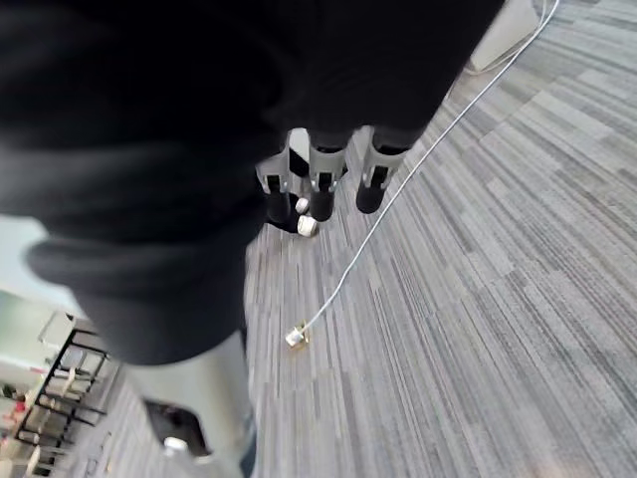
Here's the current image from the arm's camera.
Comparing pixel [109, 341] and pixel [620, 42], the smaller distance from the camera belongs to pixel [109, 341].
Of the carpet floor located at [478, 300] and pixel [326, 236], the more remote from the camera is pixel [326, 236].
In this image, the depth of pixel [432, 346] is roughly 0.693 metres.
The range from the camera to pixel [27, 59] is 0.033 metres.
